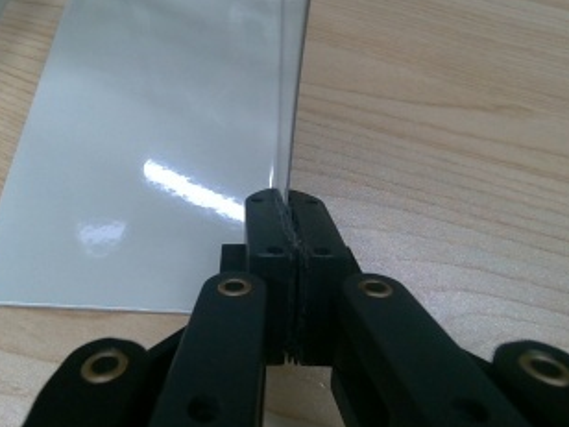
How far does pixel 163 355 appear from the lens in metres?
0.063

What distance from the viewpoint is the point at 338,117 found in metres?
0.136

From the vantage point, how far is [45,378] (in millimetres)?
98

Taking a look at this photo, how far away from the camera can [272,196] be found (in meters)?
0.098

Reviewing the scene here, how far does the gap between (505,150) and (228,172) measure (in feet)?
0.290

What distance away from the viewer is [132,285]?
9.2 centimetres

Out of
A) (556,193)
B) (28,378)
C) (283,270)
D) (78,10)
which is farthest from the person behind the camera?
(78,10)

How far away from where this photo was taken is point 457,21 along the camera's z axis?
0.157 m

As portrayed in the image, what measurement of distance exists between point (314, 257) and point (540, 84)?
119mm

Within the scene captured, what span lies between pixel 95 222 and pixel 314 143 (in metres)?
0.071

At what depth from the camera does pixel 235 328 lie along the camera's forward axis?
6.2 centimetres

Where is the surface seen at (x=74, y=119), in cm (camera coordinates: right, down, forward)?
(-6.6, -3.0, 12.0)

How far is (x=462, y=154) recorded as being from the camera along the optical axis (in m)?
0.132

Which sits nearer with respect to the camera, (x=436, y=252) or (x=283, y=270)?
(x=283, y=270)

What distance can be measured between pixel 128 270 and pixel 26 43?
0.114 meters

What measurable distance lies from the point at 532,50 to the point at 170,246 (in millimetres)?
145

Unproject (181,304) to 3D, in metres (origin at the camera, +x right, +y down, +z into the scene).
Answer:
(-0.024, 0.021, 0.091)

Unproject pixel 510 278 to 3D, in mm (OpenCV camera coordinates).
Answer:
(61, 18, 115)

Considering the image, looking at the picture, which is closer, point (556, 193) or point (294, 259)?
point (294, 259)

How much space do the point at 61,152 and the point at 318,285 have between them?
0.284 ft

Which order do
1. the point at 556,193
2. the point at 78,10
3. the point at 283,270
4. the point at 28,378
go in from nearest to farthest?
the point at 283,270, the point at 28,378, the point at 556,193, the point at 78,10

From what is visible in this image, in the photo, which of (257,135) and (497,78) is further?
(497,78)

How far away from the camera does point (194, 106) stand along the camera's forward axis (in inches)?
4.86
